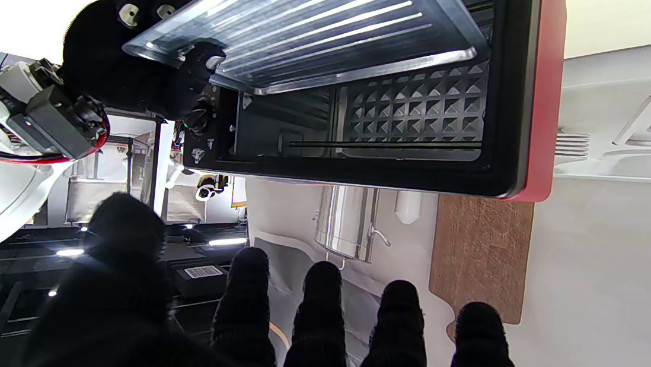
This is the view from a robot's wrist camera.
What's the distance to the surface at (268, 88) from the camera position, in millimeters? I'd say 325 millimeters.
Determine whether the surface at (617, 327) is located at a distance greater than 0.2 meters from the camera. yes
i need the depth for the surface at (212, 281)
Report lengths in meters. Depth: 4.003 meters.
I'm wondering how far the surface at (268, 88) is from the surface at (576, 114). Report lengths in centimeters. Roughly 39.8 centimeters in a straight line.
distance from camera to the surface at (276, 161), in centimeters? Around 27.4 centimeters.
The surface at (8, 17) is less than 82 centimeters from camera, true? yes
